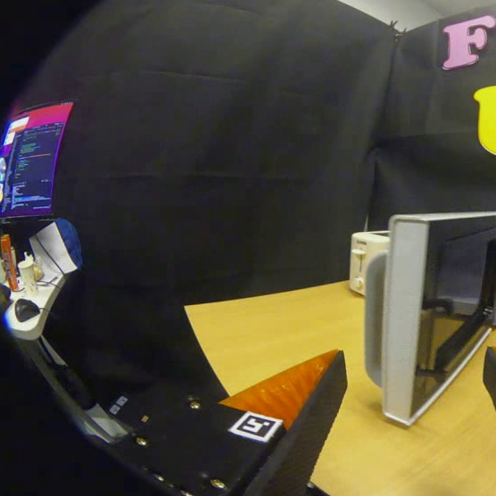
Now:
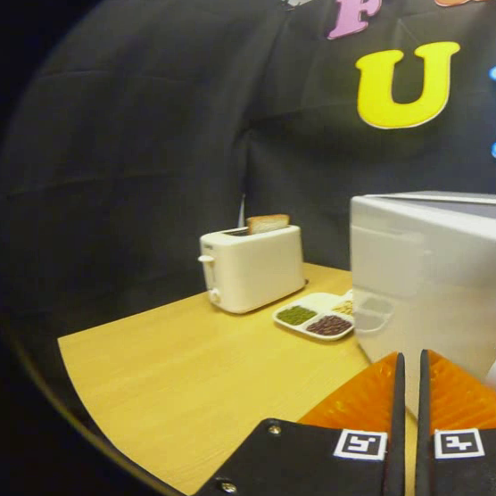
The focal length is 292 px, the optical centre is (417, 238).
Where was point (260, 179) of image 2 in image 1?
[387, 193]
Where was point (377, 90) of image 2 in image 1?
[495, 122]
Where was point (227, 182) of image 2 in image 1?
[358, 192]
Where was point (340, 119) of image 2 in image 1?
[461, 145]
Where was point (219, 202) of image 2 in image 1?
[350, 209]
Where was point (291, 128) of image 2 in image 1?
[418, 149]
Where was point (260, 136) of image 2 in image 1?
[386, 155]
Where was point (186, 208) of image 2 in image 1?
[320, 211]
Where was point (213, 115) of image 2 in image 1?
[344, 132]
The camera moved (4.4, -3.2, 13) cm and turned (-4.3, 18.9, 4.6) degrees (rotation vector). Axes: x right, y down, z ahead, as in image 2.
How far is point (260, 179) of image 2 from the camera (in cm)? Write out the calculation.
Same point in image 1: (387, 193)
Lens distortion: too large to triangulate
Depth by eye ≈ 86.1 cm
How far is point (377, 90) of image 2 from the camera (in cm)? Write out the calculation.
Same point in image 1: (495, 122)
Lens distortion: too large to triangulate
Depth by eye ≈ 69.9 cm
